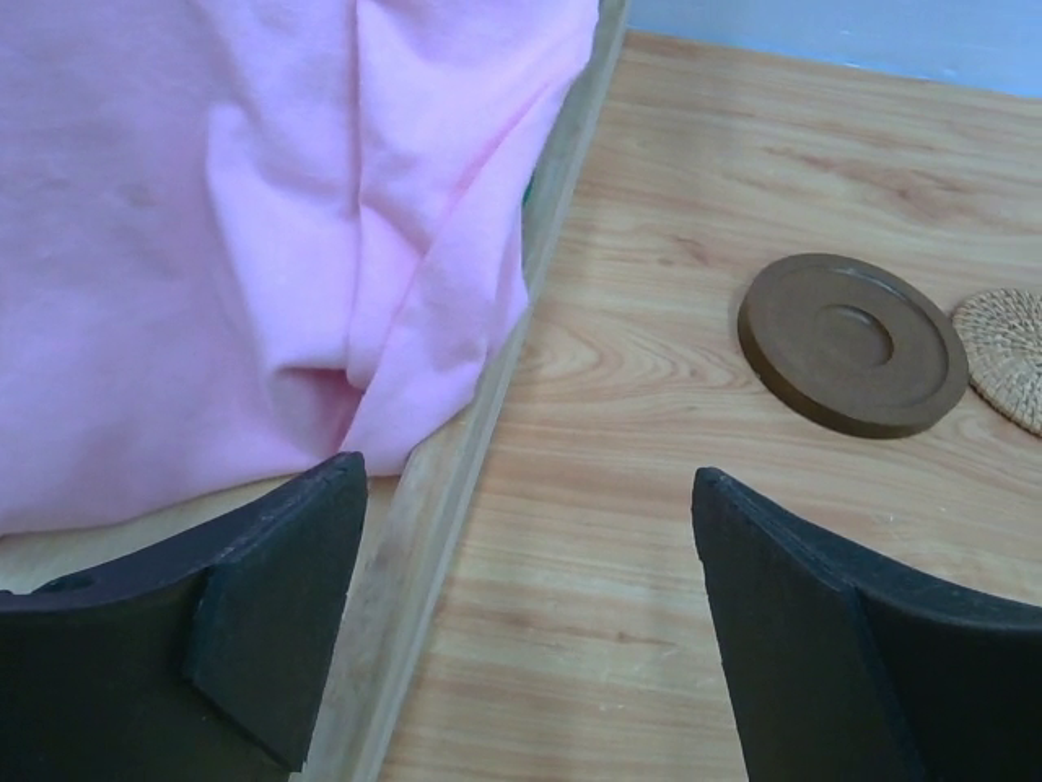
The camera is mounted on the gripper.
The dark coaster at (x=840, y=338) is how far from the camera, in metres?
about 0.312 m
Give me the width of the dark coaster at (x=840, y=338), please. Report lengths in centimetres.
about 10.7 cm
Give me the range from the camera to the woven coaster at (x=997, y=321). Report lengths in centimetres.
about 32.7 cm
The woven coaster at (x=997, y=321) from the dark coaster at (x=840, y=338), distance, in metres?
about 0.092 m
